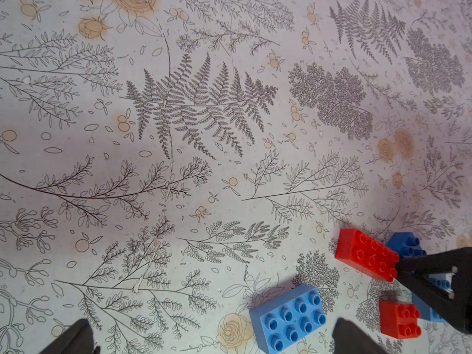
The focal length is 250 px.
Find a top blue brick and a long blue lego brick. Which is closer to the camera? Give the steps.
Top blue brick: pixel (404, 244), depth ≈ 28.6 cm
Long blue lego brick: pixel (287, 317), depth ≈ 21.2 cm
Compare the depths: 21.2 < 28.6
Answer: long blue lego brick
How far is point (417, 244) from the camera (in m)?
0.294
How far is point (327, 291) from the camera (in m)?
0.256
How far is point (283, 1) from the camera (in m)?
0.300
